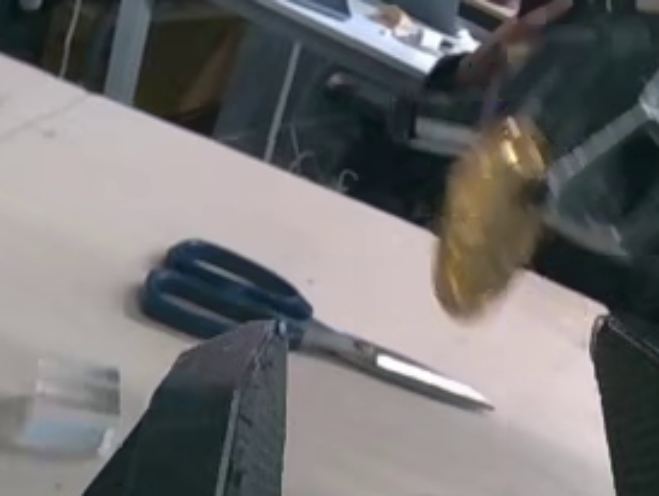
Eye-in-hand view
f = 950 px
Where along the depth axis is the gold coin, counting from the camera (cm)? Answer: Roughly 10.2 centimeters from the viewpoint.
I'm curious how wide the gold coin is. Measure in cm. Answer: Somewhere near 1.1 centimeters.
